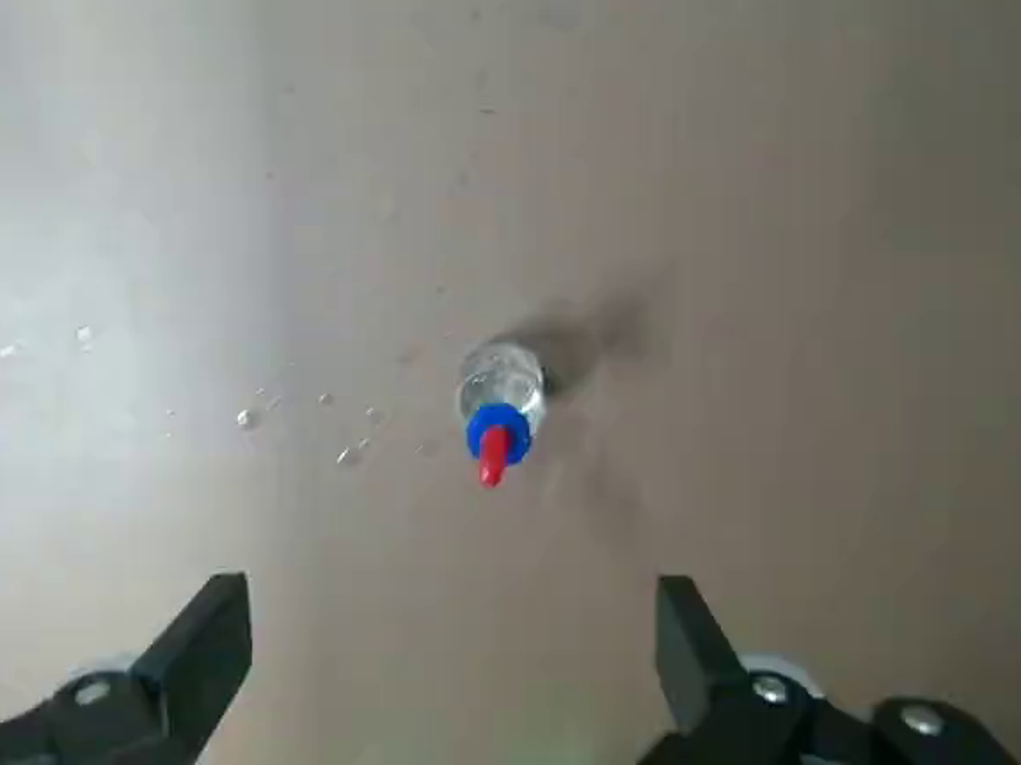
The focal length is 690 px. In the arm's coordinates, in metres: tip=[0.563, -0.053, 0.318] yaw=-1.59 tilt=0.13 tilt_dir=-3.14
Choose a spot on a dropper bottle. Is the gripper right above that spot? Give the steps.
Dropper bottle: at (499, 407)
Where the gripper would land: (483, 309)
Error right in the image ~ 0.011 m
Error up in the image ~ -0.033 m
Image right, in the arm's axes = (cos(yaw), sin(yaw)) = (cos(-1.59), sin(-1.59)) = (-0.019, -1.000)
Image up, in the arm's axes = (-sin(yaw), cos(yaw)) = (1.000, -0.019)
Move = error right * image right + error up * image up = 0.011 * (-0.019, -1.000) + (-0.033) * (1.000, -0.019) = (-0.033, -0.010) m
New position = tip + move = (0.563, -0.053) + (-0.033, -0.010) = (0.530, -0.063) m
Length of the move = sqrt((-0.033)**2 + (-0.010)**2) = 0.034 m
Lined up (within 0.02 m)? 0.034 >= 0.02, so no
